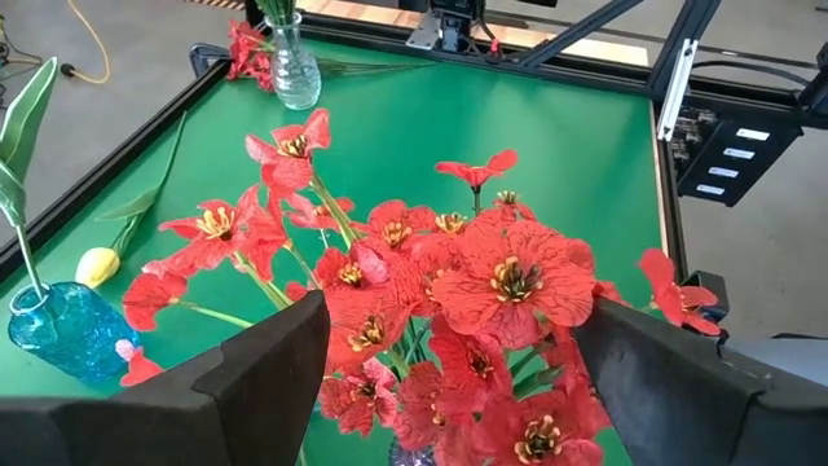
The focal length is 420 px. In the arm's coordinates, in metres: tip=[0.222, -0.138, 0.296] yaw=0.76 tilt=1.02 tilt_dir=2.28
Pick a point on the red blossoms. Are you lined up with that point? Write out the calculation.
Red blossoms: at (498, 280)
Going straight down, the gripper lands at: (456, 310)
Gap right in the image ≈ 0.009 m
Gap up in the image ≈ 0.002 m
Image right, in the arm's axes = (cos(yaw), sin(yaw)) = (cos(0.76), sin(0.76)) = (0.725, 0.689)
Image up, in the arm's axes = (-sin(yaw), cos(yaw)) = (-0.689, 0.725)
Move = gap right × image right + gap up × image up = 0.009 × (0.725, 0.689) + 0.002 × (-0.689, 0.725) = (0.005, 0.008) m
Target = tip + move = (0.222, -0.138) + (0.005, 0.008) = (0.227, -0.130) m
Distance to move = √(0.005² + 0.008²) = 0.009 m
Lined up (within 0.02 m)? 0.009 < 0.02, so yes
